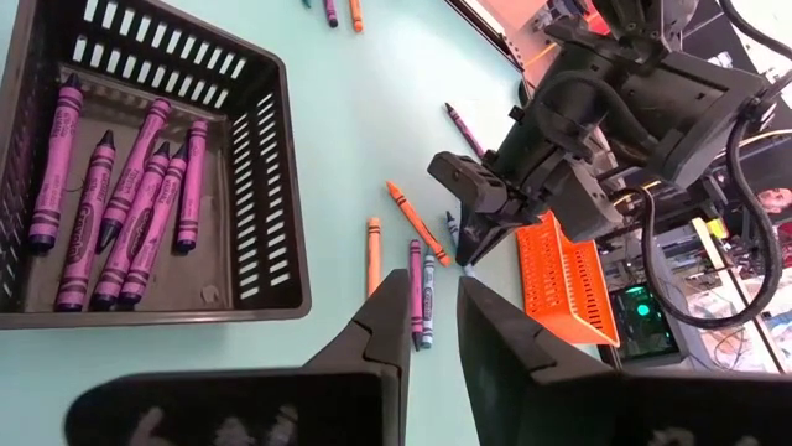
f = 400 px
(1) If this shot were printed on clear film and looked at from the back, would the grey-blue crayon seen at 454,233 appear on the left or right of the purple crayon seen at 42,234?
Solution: left
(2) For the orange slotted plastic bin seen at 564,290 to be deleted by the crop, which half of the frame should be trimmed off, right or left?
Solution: right
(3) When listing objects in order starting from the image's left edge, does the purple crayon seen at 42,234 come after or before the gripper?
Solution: before
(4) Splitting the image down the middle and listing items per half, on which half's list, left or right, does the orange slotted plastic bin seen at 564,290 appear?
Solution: right
